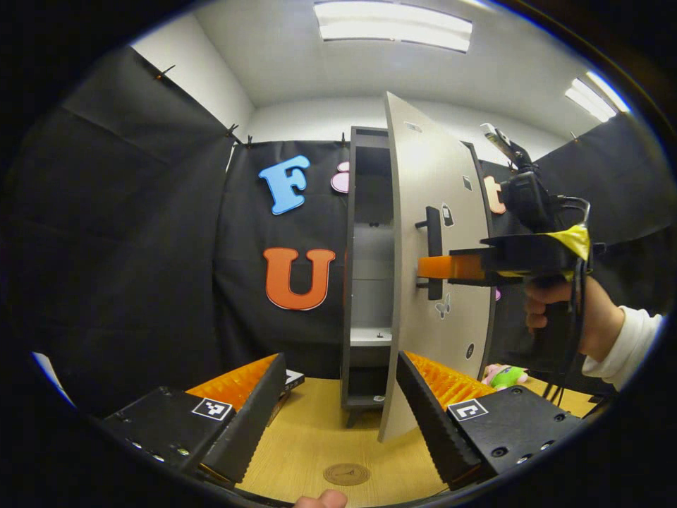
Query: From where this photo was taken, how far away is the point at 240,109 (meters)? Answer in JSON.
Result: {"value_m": 1.467}
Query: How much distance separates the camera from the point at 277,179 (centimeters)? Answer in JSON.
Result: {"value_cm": 102.8}
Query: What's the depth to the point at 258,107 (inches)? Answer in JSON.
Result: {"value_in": 63.1}
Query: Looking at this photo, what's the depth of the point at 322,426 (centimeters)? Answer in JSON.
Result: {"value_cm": 46.7}
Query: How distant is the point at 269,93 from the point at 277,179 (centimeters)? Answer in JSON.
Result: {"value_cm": 142.5}
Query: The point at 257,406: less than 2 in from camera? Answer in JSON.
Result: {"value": false}
